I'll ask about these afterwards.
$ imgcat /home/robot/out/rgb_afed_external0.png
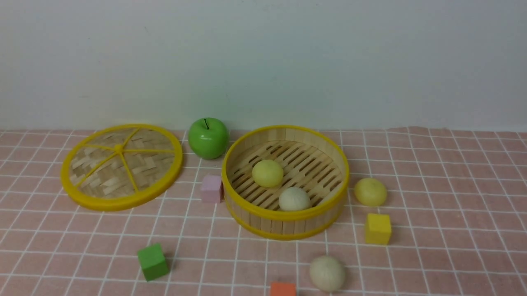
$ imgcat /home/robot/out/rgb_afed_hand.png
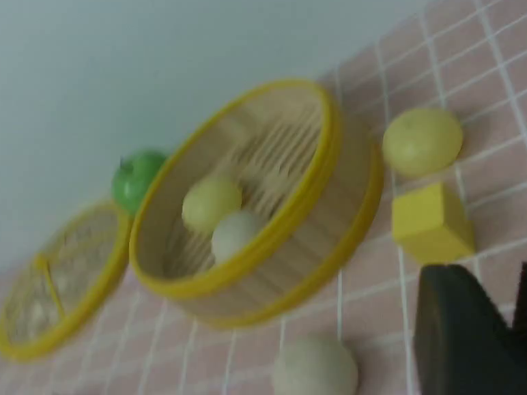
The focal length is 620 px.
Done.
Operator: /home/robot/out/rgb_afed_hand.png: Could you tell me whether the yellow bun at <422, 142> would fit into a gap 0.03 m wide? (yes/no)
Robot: no
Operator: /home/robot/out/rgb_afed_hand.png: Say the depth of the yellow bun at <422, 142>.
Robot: 0.415 m.
